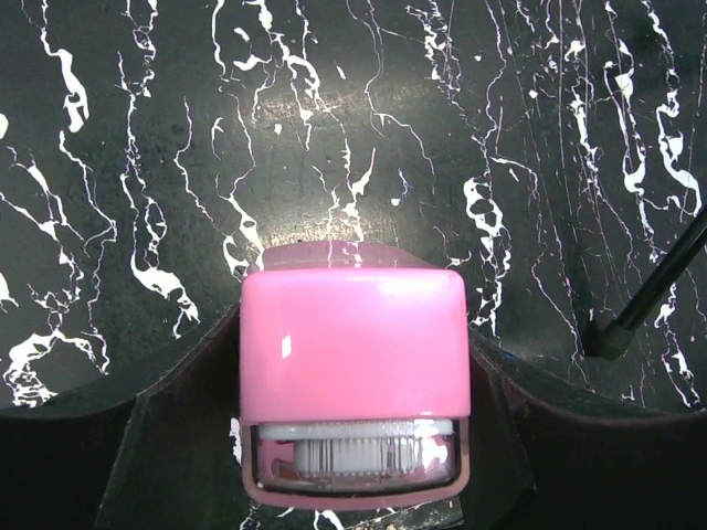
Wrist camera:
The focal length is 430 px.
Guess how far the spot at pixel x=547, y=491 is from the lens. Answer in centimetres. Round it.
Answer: Estimated at 7 cm.
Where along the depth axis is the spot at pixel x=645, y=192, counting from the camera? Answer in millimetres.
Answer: The depth is 325 mm.
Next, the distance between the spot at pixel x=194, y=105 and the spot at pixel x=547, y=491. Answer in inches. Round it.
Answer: 11 in or so.
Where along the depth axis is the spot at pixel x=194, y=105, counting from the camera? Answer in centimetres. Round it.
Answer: Its depth is about 27 cm.
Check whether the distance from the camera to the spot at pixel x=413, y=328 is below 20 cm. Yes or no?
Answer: yes
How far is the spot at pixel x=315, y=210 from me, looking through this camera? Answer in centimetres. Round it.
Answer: 28 cm, roughly.
